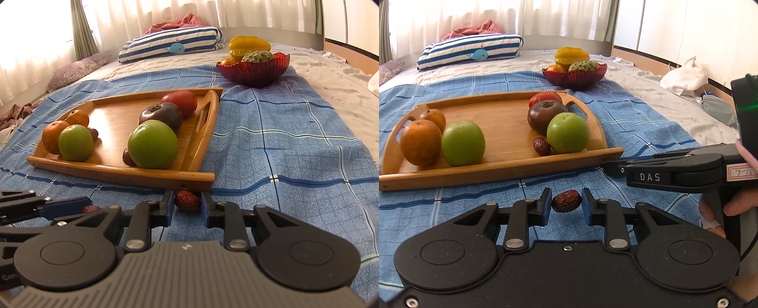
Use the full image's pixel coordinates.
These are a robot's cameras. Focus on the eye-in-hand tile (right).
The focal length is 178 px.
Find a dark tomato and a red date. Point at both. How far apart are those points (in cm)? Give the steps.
Dark tomato: at (544, 116), depth ≈ 26.3 cm
Red date: at (566, 204), depth ≈ 13.7 cm
Offset in the image plane ≈ 10.0 cm
Depth offset = 26.3 - 13.7 = 12.6 cm
Straight-line distance = √(offset in the image plane² + depth offset²) = √(10.0² + 12.6²) = 16.1 cm
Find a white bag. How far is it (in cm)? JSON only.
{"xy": [684, 78], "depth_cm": 71.1}
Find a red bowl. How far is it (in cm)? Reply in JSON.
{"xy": [574, 77], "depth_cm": 49.0}
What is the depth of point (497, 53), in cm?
88.6
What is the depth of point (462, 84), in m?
0.470
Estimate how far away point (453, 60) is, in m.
0.801
